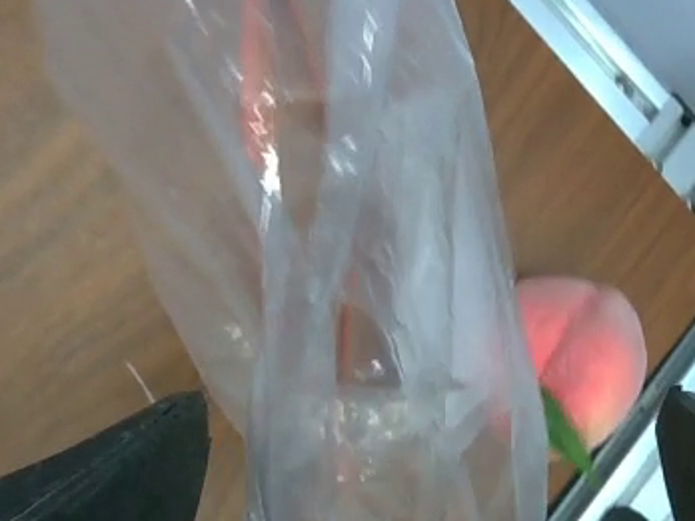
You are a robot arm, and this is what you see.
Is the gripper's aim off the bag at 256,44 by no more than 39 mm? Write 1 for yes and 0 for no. 0
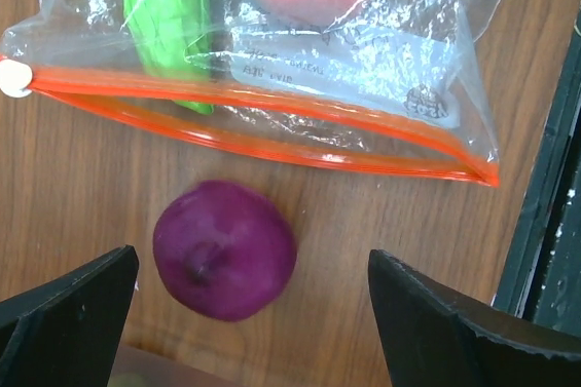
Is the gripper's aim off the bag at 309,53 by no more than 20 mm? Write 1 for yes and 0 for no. 0
